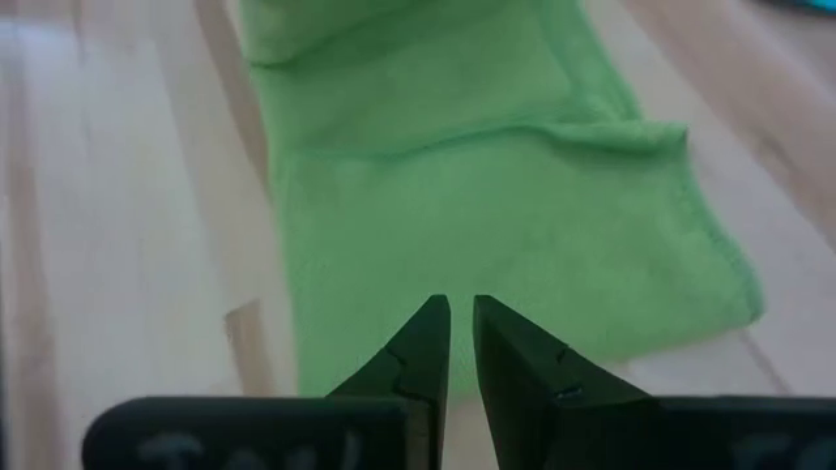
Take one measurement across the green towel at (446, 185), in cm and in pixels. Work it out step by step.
True size: about 17.1 cm
Opposite edges: (279, 213), (686, 145)
Size in pixels = sqrt((686 - 279)^2 + (213 - 145)^2) = 413 px
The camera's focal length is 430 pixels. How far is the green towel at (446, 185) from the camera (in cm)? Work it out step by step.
Distance from the camera = focal length * true size / size in pixels = 430 * 17.1 / 413 = 17.8 cm
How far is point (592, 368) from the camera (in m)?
0.066
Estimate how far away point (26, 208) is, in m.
0.202
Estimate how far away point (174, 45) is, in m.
0.227
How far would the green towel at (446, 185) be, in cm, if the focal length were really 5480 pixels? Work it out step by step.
Distance from the camera = focal length * true size / size in pixels = 5480 * 17.1 / 413 = 226.9 cm
